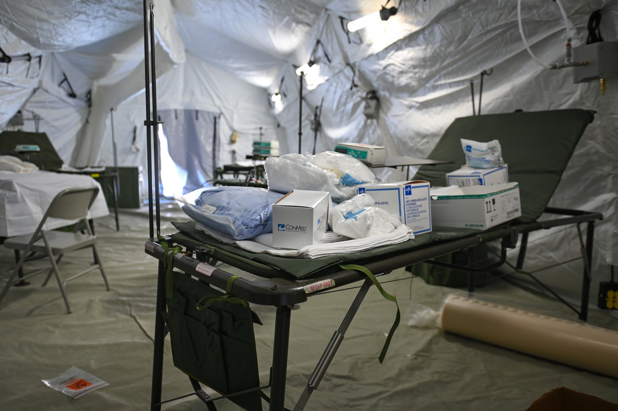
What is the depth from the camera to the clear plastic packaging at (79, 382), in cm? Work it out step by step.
Edge pixels: (42, 380), (108, 384)
Real size across the view: about 25.4 cm
Size in pixels = sqrt((108 - 42)^2 + (384 - 380)^2) = 66 px
Focal length: about 360 px
Distance = focal length * real size / size in pixels = 360 * 25.4 / 66 = 138.5 cm
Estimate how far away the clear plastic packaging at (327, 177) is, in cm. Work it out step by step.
Edge pixels: (265, 160), (377, 182)
Real size across the view: about 36.1 cm
Size in pixels = sqrt((377 - 265)^2 + (182 - 160)^2) = 114 px
Distance = focal length * real size / size in pixels = 360 * 36.1 / 114 = 114.0 cm
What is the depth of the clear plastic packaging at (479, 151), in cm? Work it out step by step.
Edge pixels: (464, 153), (501, 153)
Real size across the view: about 16.9 cm
Size in pixels = 501 - 464 = 37 px
Distance = focal length * real size / size in pixels = 360 * 16.9 / 37 = 164.4 cm
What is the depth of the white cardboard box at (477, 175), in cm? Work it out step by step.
Edge pixels: (446, 176), (508, 173)
Real size across the view: about 27.2 cm
Size in pixels = sqrt((508 - 446)^2 + (176 - 173)^2) = 62 px
Distance = focal length * real size / size in pixels = 360 * 27.2 / 62 = 157.9 cm
